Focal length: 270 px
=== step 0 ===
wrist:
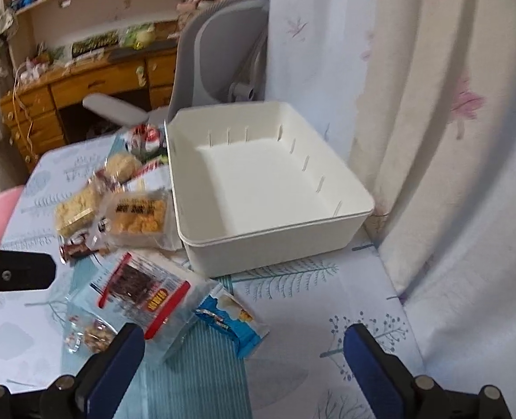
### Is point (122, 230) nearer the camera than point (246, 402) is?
No

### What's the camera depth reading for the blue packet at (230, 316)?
27.2 cm

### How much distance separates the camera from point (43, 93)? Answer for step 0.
92.1 cm

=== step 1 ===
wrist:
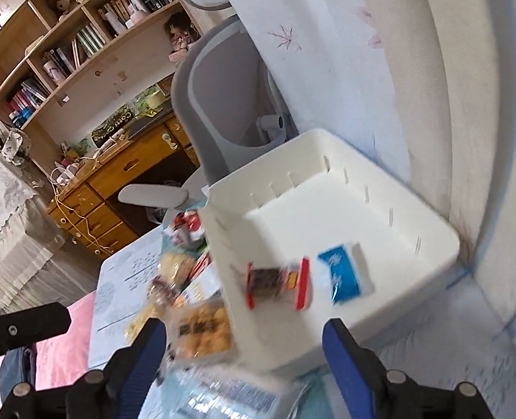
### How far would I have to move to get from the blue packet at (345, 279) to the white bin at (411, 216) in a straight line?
11.3 cm

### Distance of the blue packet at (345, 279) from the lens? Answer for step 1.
30.9 cm

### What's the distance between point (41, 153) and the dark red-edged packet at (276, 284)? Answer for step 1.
166.9 cm

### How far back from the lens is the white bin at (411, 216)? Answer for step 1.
28.5 cm

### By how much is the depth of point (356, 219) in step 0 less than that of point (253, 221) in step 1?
18.7 cm

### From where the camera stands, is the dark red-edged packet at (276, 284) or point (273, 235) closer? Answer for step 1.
The dark red-edged packet at (276, 284)

